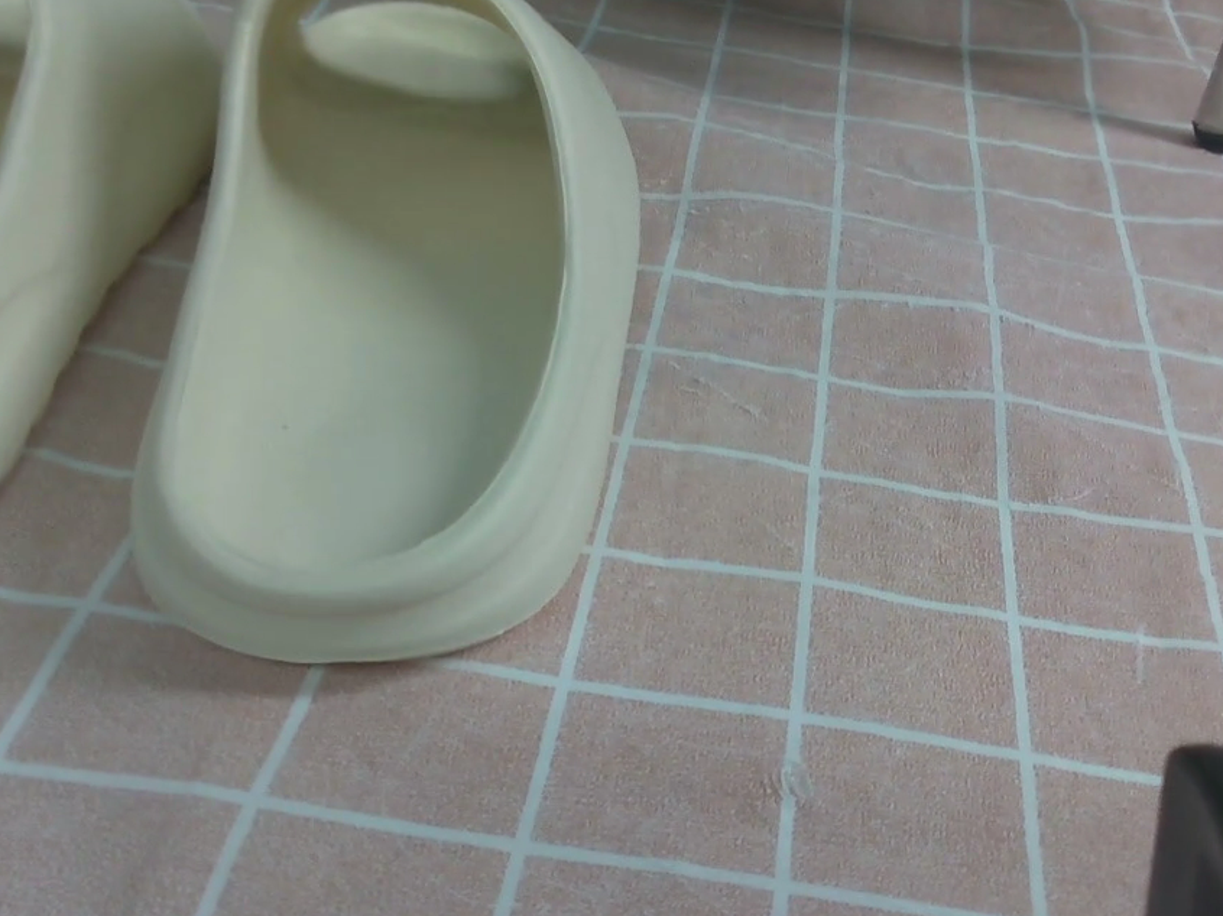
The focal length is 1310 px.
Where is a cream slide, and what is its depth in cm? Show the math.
Pixel: (370, 471)
Edges: (191, 282), (618, 377)
Apparent size = √((618 - 191)² + (377 - 282)²) = 437 px
Real size ≈ 9.7 cm
Distance = focal length × real size / apparent size = 1310 × 9.7 / 437 = 29.1 cm
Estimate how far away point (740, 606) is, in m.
0.30
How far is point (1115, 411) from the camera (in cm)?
36.8
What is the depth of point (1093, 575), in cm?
31.8
